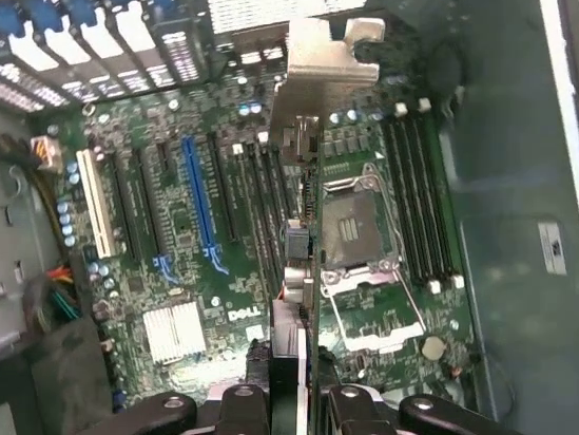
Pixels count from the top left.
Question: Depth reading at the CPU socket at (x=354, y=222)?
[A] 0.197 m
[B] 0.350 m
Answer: B

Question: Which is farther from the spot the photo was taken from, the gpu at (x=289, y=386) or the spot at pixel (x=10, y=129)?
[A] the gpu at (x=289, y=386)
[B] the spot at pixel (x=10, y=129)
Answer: B

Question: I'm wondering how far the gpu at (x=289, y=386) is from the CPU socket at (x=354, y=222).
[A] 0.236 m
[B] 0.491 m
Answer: A

